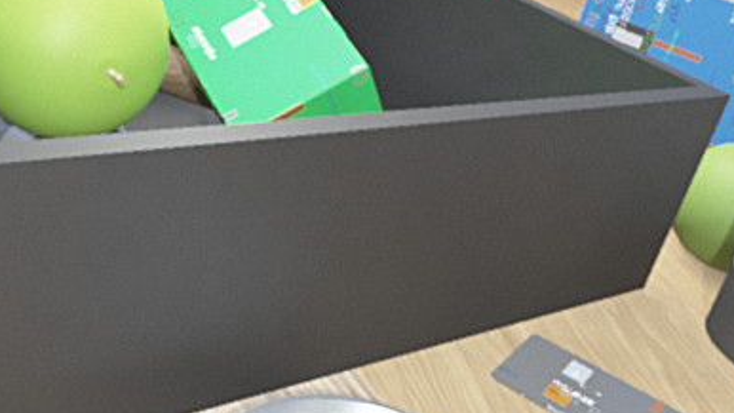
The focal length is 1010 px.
how far between the card at x=599, y=404 and the point at x=565, y=278
Report lengths in inches. Reply in plain English. -> My estimate is 2.9 inches.
how far between the point at x=664, y=181 and the point at x=459, y=50
Report lengths in inches. Reply in plain English. -> My estimate is 6.8 inches.
how far between the point at x=217, y=259 and the point at x=172, y=101
Report lengths in inches. Reply in plain English. -> My estimate is 12.1 inches.
how far between the point at x=27, y=242 and the point at x=419, y=193
Report lengths in inches. Reply in plain English. -> My estimate is 6.6 inches.
